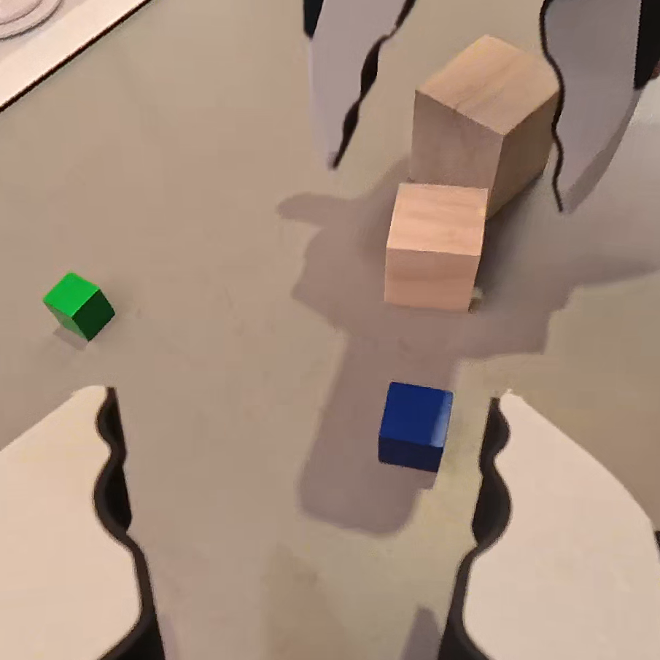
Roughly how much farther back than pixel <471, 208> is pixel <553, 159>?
Approximately 7.2 centimeters
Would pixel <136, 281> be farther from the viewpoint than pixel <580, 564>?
Yes
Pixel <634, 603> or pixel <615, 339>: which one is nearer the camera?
Pixel <634, 603>
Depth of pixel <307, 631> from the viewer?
Approximately 20.3 centimeters
